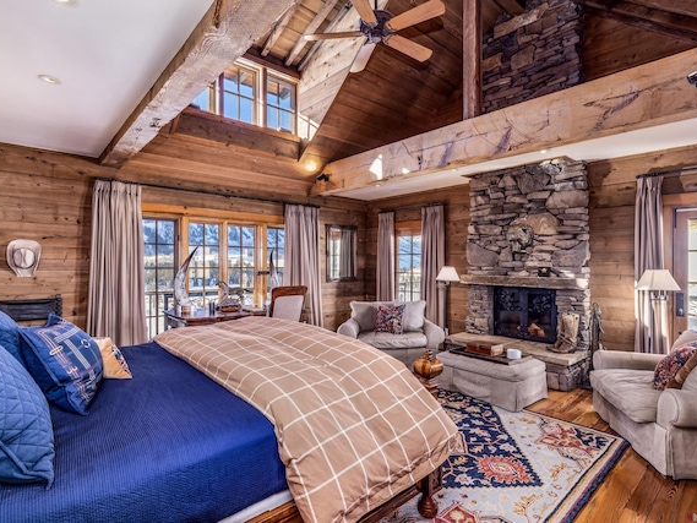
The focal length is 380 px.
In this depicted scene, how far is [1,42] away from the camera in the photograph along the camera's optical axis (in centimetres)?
207

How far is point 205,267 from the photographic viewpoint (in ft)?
16.9

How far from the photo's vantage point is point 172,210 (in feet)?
15.9

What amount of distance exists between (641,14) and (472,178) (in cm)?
233

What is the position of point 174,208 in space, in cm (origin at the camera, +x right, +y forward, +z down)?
(-223, 485, -68)

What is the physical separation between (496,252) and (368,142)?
2369 millimetres

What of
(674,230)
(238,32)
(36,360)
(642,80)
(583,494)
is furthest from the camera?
(674,230)

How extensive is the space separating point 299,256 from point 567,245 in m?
3.61

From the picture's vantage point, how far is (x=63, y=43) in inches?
82.2

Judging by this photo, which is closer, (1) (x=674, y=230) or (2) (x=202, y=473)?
(2) (x=202, y=473)

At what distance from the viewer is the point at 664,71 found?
261cm

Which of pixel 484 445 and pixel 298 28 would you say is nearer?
pixel 484 445

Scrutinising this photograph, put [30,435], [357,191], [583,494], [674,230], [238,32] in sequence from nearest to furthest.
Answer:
[30,435] → [238,32] → [583,494] → [674,230] → [357,191]

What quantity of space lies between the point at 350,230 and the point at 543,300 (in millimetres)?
3301

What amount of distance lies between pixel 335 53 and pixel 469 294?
3596 mm

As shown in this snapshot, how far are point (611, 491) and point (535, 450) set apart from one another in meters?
0.50

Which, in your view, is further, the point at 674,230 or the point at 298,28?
the point at 298,28

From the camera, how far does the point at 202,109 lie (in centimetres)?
443

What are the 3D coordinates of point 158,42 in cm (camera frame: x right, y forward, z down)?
(-107, 213, -123)

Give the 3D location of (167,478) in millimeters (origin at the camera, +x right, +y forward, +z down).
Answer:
(-560, 1169, 668)

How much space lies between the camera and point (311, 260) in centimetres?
608

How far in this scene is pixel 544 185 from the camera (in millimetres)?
4634

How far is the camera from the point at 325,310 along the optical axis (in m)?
6.49
